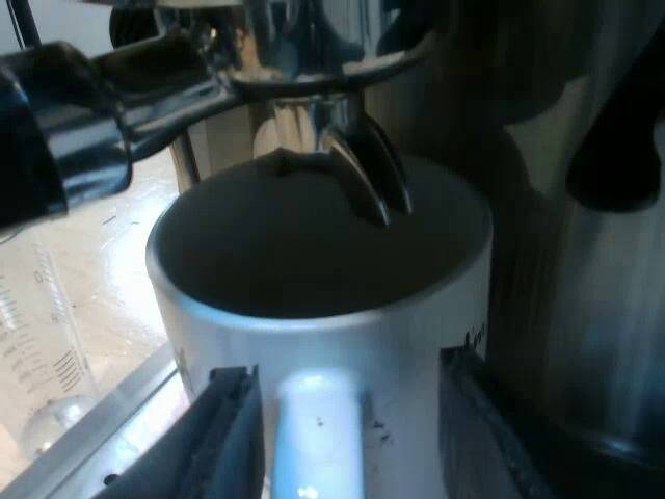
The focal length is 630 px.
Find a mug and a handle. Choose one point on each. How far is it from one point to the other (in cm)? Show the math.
Mug: at (351, 376), depth ≈ 12.6 cm
Handle: at (317, 465), depth ≈ 10.9 cm
Difference across the image ≈ 1.3 cm
Depth difference = 12.6 - 10.9 = 1.7 cm
Straight-line distance = sqrt(difference across the image^2 + depth difference^2) = sqrt(1.3^2 + 1.7^2) = 2.1 cm
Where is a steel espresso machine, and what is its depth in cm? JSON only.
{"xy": [532, 98], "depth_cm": 15.7}
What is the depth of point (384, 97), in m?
0.177
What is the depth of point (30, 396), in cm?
27.1
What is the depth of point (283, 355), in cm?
12.3
